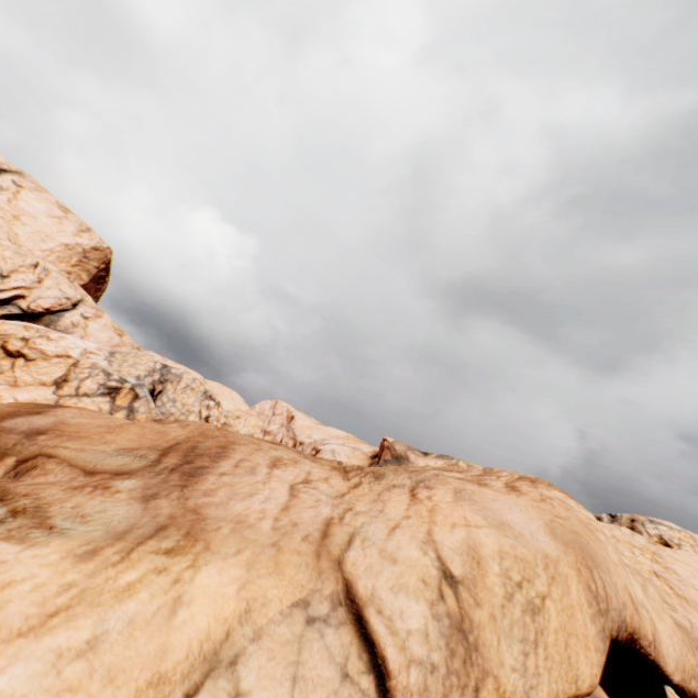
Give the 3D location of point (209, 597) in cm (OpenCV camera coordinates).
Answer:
(-124, 222, 311)

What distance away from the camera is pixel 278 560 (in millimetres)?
3814

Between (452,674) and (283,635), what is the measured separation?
1956 millimetres

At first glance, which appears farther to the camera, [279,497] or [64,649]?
[279,497]

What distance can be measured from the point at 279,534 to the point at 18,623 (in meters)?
2.45

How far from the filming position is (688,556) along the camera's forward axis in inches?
981

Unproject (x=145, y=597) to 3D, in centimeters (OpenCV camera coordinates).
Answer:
(-160, 196, 275)

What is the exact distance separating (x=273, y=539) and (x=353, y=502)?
7.90 ft

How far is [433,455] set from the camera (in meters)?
37.5

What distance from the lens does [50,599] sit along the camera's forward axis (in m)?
2.36

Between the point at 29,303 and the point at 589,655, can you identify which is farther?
the point at 29,303

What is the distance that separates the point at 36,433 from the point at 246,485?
315cm

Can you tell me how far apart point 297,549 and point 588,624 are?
438cm

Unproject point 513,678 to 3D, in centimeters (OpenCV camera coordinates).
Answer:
(189, 378, 401)

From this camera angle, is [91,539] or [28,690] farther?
[91,539]

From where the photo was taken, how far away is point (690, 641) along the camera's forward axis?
275 inches

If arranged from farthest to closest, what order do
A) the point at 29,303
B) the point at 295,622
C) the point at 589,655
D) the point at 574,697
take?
the point at 29,303 → the point at 589,655 → the point at 574,697 → the point at 295,622

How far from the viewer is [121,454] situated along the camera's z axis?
18.3 feet

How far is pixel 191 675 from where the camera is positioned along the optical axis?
2639 mm

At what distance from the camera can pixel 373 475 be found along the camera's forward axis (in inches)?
354

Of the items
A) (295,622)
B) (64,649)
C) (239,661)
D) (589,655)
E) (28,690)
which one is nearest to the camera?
(28,690)

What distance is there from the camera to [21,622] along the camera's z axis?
7.15ft

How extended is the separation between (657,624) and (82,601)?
30.0 ft
